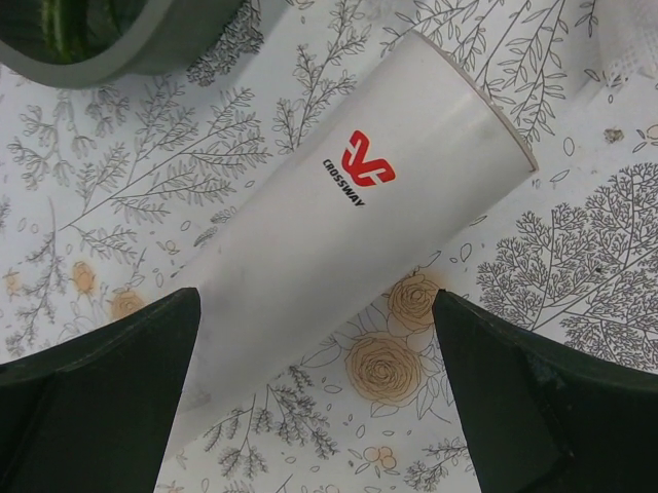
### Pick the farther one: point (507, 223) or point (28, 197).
point (28, 197)

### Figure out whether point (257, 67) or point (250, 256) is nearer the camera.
point (250, 256)

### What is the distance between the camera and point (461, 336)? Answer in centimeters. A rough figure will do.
12 centimetres

